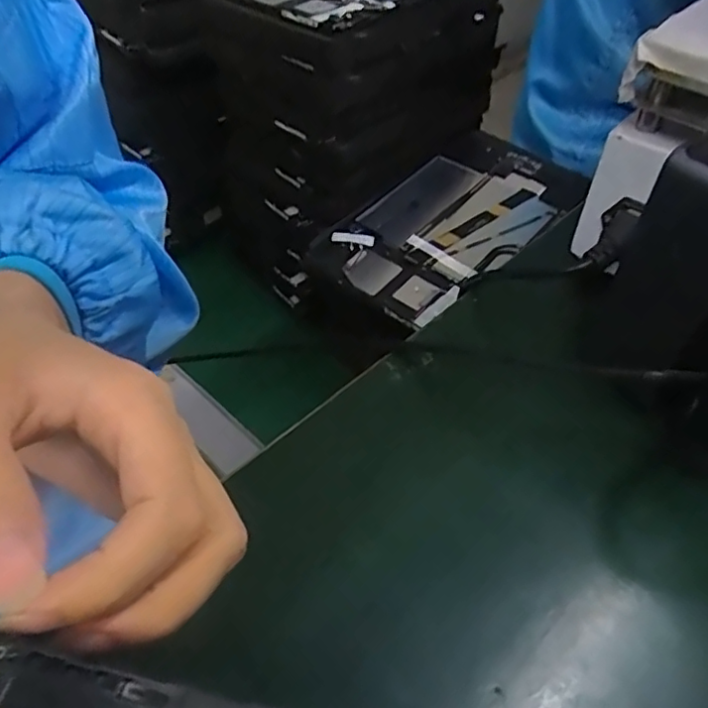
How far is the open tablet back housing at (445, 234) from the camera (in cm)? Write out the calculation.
Edges: (327, 313), (553, 163)
Physical size ≈ 23.9 cm
Apparent size = √((553 − 327)² + (313 − 163)²) = 271 px
Focal length ≈ 600 px
Distance = focal length × physical size ÷ apparent size = 600 × 23.9 ÷ 271 = 52.9 cm
